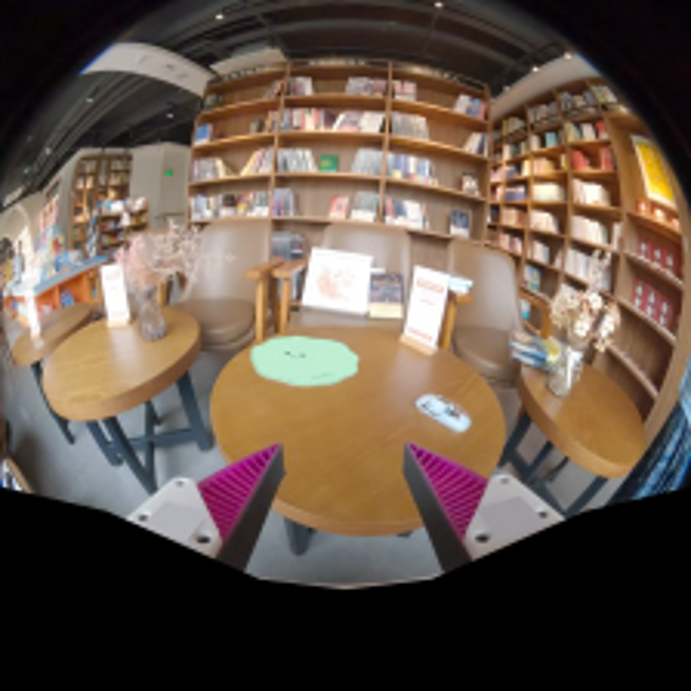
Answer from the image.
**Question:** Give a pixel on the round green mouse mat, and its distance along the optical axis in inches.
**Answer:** 303,362, 24.1 inches

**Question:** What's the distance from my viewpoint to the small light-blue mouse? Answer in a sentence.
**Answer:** The scene depth at the small light-blue mouse is 18.5 inches.

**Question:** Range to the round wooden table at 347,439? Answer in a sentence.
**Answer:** The round wooden table at 347,439 is at a depth of 16.3 inches.

